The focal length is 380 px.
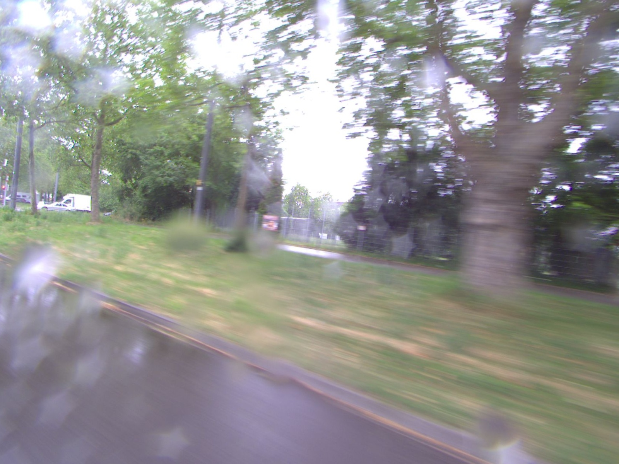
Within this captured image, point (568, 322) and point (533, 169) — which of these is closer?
point (533, 169)

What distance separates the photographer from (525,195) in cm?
579

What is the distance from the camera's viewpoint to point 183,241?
47.2 ft

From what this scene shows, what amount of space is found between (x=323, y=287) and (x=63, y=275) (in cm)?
534

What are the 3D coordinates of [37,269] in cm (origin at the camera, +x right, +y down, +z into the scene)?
(-601, 80, 841)

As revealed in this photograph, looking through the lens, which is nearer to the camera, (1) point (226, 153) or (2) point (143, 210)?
(1) point (226, 153)

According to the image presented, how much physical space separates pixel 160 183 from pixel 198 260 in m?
20.9

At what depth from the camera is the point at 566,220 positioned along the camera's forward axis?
43.2 feet

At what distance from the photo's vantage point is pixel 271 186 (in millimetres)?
23863

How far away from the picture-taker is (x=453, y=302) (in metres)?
6.19

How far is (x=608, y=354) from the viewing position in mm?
4790

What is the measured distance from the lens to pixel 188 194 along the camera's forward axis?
29507 millimetres

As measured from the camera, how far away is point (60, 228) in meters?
17.4

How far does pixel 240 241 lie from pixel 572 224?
1202 centimetres

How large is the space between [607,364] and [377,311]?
302 centimetres

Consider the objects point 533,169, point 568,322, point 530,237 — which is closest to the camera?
point 533,169

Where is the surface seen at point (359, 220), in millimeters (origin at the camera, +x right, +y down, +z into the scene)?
(2497, -536, 19153)

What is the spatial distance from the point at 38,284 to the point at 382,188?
539 inches

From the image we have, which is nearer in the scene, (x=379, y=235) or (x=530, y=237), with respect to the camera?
(x=530, y=237)

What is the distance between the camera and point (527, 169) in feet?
18.0

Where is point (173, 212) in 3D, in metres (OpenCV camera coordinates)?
(-10.97, -1.54, 30.79)

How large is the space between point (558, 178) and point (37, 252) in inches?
692

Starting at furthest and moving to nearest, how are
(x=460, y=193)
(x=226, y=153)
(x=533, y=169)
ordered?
(x=226, y=153) > (x=460, y=193) > (x=533, y=169)
